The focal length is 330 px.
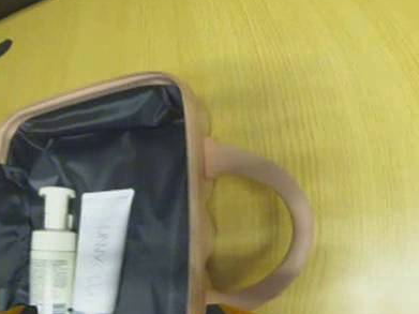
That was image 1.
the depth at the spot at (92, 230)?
approx. 29.8 cm
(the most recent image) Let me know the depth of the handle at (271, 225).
approx. 27.7 cm
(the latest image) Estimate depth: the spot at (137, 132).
approx. 31.8 cm
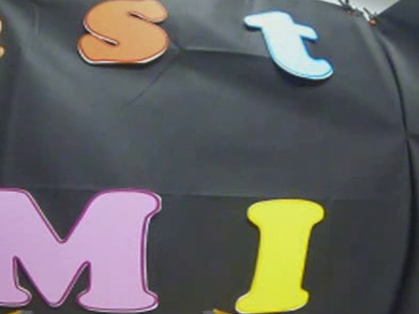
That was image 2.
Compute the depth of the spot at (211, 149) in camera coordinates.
approx. 62.5 cm
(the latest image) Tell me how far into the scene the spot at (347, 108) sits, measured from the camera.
approx. 72.0 cm
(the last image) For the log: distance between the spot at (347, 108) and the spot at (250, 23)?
approx. 31.9 cm
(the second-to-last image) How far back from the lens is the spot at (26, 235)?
approx. 29.6 cm
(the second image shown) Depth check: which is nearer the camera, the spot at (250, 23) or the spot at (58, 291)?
the spot at (58, 291)
